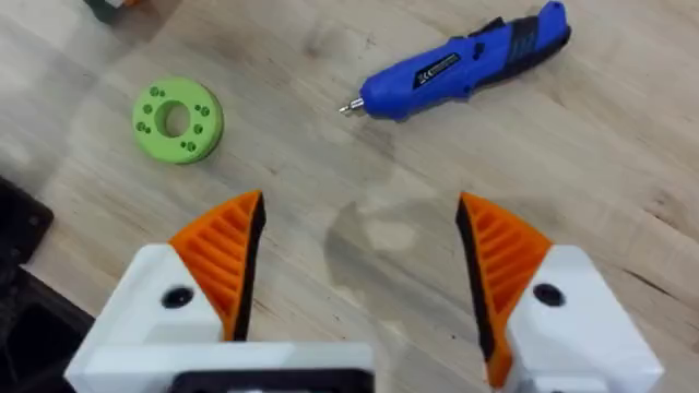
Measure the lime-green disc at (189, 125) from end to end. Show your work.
Actual size ~ 9.3 cm
Opposite edges: (135, 107), (220, 135)
Size in pixels = sqrt((220 - 135)**2 + (135 - 107)**2) = 89 px
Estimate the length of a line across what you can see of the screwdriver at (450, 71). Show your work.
Actual size ~ 20.4 cm
Opposite edges: (364, 111), (566, 18)
Size in pixels = sqrt((566 - 364)**2 + (111 - 18)**2) = 222 px
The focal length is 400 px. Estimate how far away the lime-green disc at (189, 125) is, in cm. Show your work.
Distance from the camera = focal length * actual size / size in pixels = 400 * 9.3 / 89 = 41.8 cm
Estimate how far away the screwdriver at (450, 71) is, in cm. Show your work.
Distance from the camera = focal length * actual size / size in pixels = 400 * 20.4 / 222 = 36.8 cm
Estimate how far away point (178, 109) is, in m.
0.428
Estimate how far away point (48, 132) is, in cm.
44.1
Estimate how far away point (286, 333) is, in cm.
42.1
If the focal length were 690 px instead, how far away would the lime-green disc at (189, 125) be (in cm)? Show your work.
Distance from the camera = focal length * actual size / size in pixels = 690 * 9.3 / 89 = 72.1 cm
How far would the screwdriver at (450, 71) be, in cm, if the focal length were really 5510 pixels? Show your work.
Distance from the camera = focal length * actual size / size in pixels = 5510 * 20.4 / 222 = 506.3 cm
